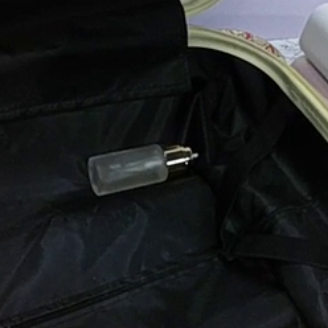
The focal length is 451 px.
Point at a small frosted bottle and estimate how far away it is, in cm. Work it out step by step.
Position in the image: (134, 168)
Endpoints: (139, 147), (147, 185)
Size in pixels = sqrt((147 - 139)^2 + (185 - 147)^2) = 39 px
True size ≈ 3.7 cm
Distance = focal length * true size / size in pixels = 451 * 3.7 / 39 = 42.8 cm
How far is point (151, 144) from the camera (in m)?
0.444
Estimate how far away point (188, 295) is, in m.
0.352
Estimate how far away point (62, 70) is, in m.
0.387
